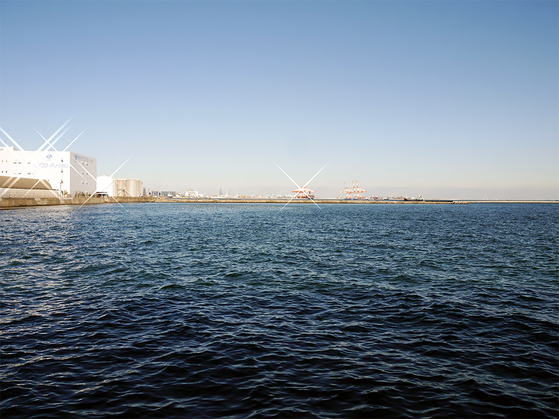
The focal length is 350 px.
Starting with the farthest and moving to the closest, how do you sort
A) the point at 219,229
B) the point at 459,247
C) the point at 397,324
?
1. the point at 219,229
2. the point at 459,247
3. the point at 397,324

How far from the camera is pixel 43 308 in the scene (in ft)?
47.8

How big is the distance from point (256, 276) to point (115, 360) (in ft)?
38.9

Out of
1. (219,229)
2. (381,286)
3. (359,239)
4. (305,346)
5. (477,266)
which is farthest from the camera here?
(219,229)

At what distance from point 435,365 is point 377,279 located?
35.6ft

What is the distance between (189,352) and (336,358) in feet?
14.6

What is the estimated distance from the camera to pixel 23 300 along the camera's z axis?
1558cm

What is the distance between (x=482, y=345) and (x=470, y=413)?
14.3 feet

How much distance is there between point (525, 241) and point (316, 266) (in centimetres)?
2997

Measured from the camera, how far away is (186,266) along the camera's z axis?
24453 millimetres

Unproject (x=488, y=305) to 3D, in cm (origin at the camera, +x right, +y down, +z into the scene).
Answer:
(948, 434, 1606)

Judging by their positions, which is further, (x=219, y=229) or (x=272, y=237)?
(x=219, y=229)

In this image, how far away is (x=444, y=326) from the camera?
1338 cm

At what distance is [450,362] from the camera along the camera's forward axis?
10.5 metres

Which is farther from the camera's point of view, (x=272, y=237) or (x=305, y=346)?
(x=272, y=237)

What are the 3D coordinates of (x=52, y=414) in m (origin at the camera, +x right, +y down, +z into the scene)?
(-4.96, 4.47, 7.75)

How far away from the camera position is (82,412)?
7812mm

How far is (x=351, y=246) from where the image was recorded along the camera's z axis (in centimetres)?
3562

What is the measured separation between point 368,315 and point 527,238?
39.5m

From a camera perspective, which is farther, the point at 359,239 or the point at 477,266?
the point at 359,239

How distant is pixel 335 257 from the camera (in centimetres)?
2873

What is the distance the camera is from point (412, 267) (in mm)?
24766

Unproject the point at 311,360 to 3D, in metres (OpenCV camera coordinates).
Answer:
(0.93, 4.45, 10.44)
